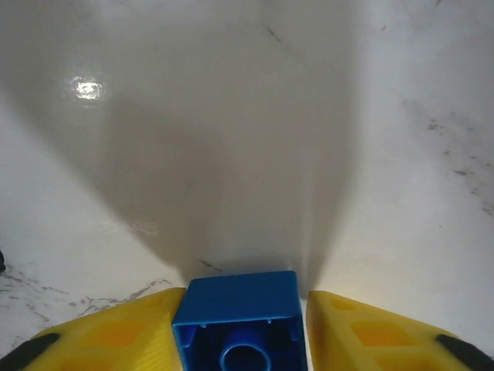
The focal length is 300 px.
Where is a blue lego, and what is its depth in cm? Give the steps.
Pixel: (235, 322)
Opposite edges: (173, 331), (302, 320)
Span in the image = √((302 - 173)² + (331 - 320)²) = 129 px
Physical span ≈ 3.2 cm
Distance from the camera = focal length × physical span / span in the image = 300 × 3.2 / 129 = 7.4 cm
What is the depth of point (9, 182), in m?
0.093
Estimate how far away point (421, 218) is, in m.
0.085
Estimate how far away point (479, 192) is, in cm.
8.2
